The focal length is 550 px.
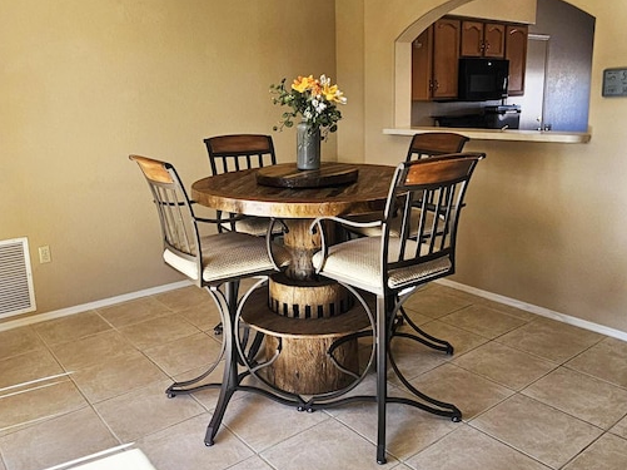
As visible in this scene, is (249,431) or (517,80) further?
(517,80)

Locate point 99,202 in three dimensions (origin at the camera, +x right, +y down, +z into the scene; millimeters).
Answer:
(-1400, -214, 3539)

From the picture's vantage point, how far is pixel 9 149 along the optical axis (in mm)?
3153

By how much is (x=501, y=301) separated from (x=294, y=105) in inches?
79.3

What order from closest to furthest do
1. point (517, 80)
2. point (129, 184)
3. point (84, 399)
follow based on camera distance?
point (84, 399), point (129, 184), point (517, 80)

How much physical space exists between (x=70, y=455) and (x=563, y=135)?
280 cm

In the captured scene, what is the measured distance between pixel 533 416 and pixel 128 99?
9.61ft

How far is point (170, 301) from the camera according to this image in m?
3.73

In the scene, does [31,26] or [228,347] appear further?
[31,26]

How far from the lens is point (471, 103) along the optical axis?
5.85 metres

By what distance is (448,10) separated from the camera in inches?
145

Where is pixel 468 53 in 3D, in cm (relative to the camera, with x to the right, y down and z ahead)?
(153, -179, 538)

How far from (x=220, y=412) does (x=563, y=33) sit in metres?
6.02

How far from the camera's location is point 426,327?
3242 millimetres

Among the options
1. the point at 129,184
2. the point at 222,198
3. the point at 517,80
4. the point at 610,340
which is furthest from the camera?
the point at 517,80

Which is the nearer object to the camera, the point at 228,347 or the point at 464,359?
the point at 228,347

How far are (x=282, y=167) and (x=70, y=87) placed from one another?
1554 mm

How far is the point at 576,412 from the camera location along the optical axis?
7.79ft

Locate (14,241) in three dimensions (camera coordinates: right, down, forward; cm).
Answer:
(-180, 4, 325)

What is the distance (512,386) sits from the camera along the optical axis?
8.48 ft

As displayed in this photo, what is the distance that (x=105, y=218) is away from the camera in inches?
141

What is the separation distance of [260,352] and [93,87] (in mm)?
1955

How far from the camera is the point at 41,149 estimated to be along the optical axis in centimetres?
326
